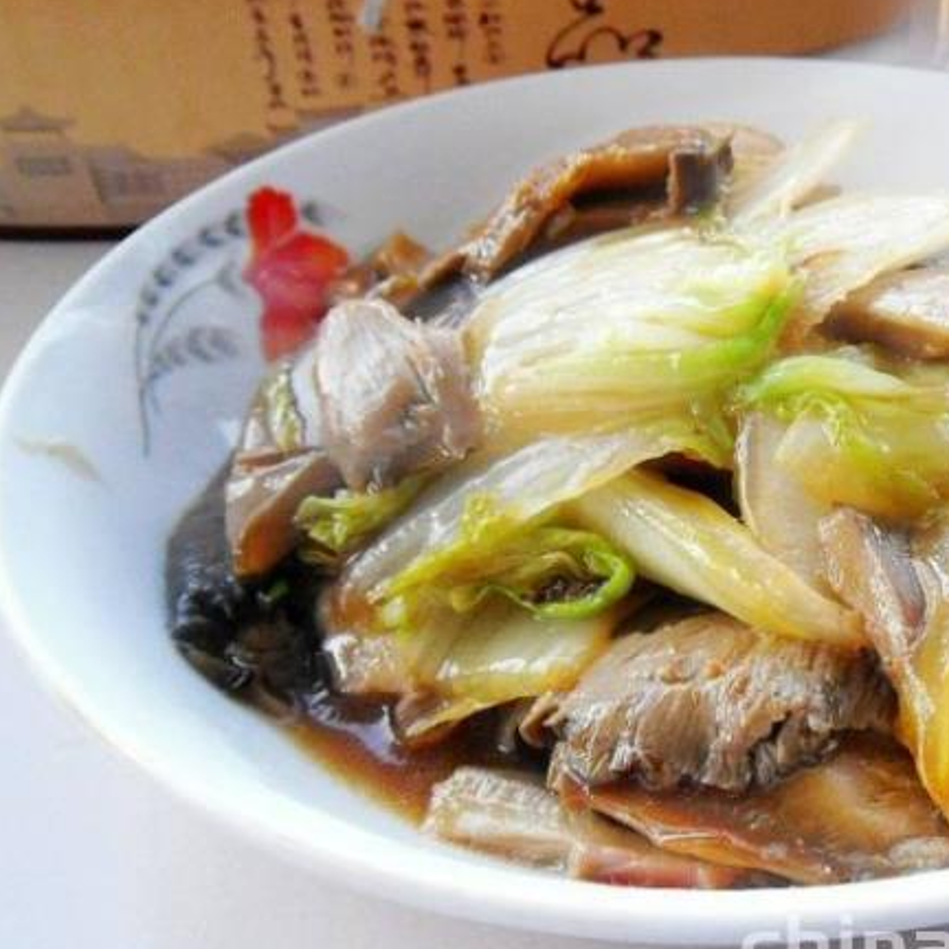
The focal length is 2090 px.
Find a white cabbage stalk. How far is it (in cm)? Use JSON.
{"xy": [510, 493], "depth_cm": 30.8}
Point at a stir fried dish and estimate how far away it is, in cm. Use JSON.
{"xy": [730, 521], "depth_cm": 29.9}
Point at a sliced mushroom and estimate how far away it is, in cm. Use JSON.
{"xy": [798, 820], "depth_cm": 28.3}
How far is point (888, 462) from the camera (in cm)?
29.0
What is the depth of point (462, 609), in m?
0.312
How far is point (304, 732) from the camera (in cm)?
31.2
